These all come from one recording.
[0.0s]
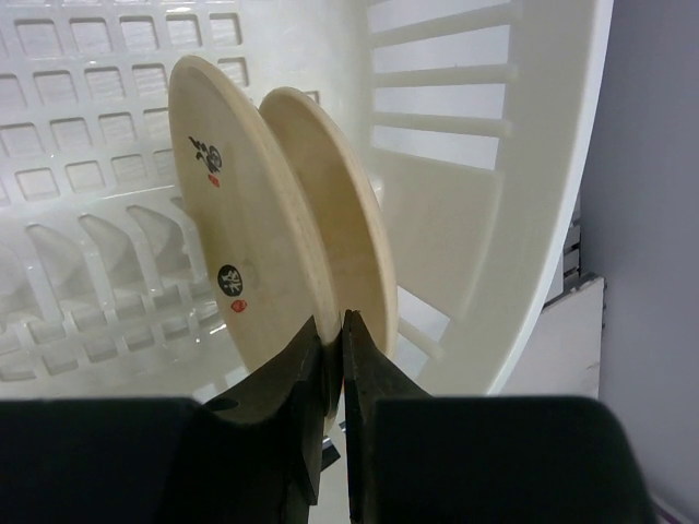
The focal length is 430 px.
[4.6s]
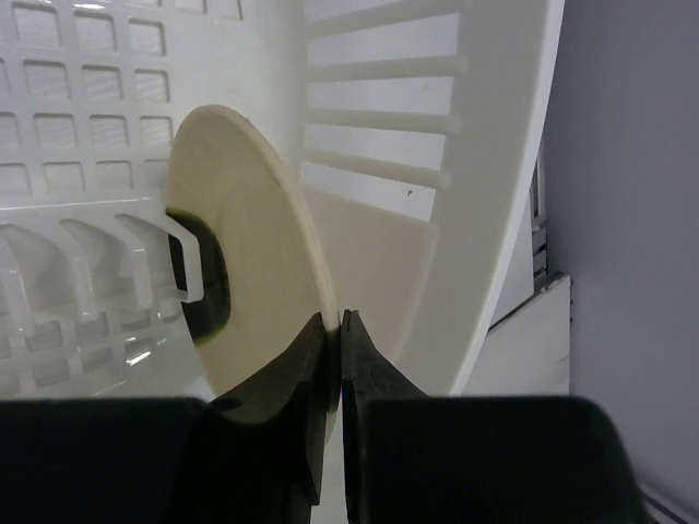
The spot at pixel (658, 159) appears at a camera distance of 359 mm.
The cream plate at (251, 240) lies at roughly 191 mm from the camera.
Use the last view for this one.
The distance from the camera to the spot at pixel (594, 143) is 397 mm.
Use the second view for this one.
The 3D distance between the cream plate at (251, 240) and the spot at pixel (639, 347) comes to 464 mm.
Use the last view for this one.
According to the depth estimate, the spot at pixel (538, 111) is 176 mm from the camera.
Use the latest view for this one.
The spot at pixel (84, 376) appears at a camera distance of 233 mm.
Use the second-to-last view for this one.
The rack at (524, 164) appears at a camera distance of 192 mm.
